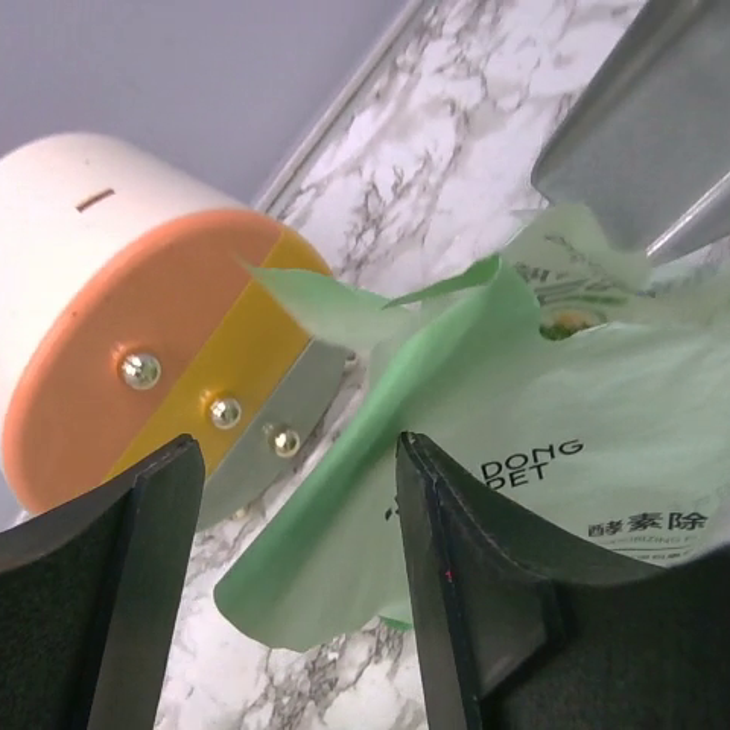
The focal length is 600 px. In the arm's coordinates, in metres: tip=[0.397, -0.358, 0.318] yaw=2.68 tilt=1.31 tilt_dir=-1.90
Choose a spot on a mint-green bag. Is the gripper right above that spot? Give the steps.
Mint-green bag: pixel (619, 409)
Where the gripper would land: (505, 557)
Error right in the picture ≈ 0.077 m
Error up in the picture ≈ 0.019 m
Picture right, in the arm's axes = (cos(yaw), sin(yaw)) = (cos(2.68), sin(2.68)) = (-0.895, 0.445)
Picture up, in the arm's axes = (-sin(yaw), cos(yaw)) = (-0.445, -0.895)
Move = error right * picture right + error up * picture up = 0.077 * (-0.895, 0.445) + 0.019 * (-0.445, -0.895) = (-0.077, 0.017) m
Goal = tip + move = (0.397, -0.358) + (-0.077, 0.017) = (0.320, -0.341) m
Length of the move = sqrt((-0.077)^2 + 0.017^2) = 0.079 m
Lined up (within 0.02 m)? 0.079 >= 0.02, so no
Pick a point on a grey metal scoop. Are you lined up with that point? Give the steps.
Grey metal scoop: pixel (680, 143)
Where the gripper would land: (505, 557)
Error right in the picture ≈ 0.109 m
Error up in the picture ≈ 0.095 m
Picture right, in the arm's axes = (cos(yaw), sin(yaw)) = (cos(2.68), sin(2.68)) = (-0.895, 0.445)
Picture up, in the arm's axes = (-sin(yaw), cos(yaw)) = (-0.445, -0.895)
Move = error right * picture right + error up * picture up = 0.109 * (-0.895, 0.445) + 0.095 * (-0.445, -0.895) = (-0.140, -0.037) m
Goal = tip + move = (0.397, -0.358) + (-0.140, -0.037) = (0.257, -0.395) m
Length of the move = sqrt((-0.140)^2 + (-0.037)^2) = 0.145 m
Lined up (within 0.02 m)? 0.145 >= 0.02, so no
